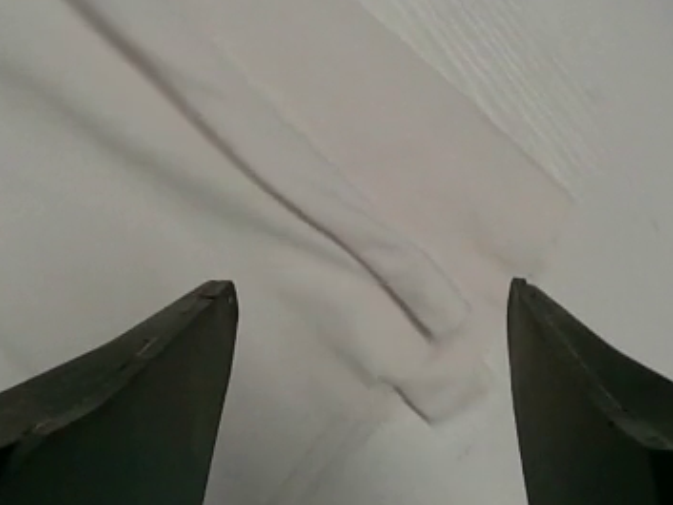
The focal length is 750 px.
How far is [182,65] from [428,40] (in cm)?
10.3

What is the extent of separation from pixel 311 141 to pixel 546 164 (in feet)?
0.335

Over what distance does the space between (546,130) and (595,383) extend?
0.244 m

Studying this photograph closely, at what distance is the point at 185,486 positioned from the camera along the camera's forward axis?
0.122m

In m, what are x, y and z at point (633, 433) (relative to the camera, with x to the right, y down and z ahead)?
(0.031, 0.019, 0.076)

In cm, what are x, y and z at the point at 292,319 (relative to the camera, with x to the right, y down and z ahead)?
(-1.7, 2.6, 29.6)

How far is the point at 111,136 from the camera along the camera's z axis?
0.956 ft

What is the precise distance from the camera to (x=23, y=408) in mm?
88

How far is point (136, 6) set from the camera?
29.8cm

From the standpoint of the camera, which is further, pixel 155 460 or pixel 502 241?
pixel 502 241

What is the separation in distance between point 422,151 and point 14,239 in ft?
0.527

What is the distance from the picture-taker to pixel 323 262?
29.9cm

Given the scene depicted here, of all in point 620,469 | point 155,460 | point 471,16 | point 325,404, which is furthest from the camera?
point 471,16

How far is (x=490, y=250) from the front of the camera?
31.0 centimetres

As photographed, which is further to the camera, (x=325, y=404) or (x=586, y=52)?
(x=586, y=52)

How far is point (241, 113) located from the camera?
299mm

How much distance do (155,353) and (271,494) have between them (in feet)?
0.651

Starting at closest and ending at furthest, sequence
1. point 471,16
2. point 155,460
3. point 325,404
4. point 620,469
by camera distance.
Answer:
point 620,469
point 155,460
point 325,404
point 471,16

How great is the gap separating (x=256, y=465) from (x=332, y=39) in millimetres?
173

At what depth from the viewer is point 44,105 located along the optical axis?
11.39 inches

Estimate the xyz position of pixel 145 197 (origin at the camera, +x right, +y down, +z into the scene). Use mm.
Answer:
(-72, -21, 291)

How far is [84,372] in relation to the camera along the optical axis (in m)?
0.101
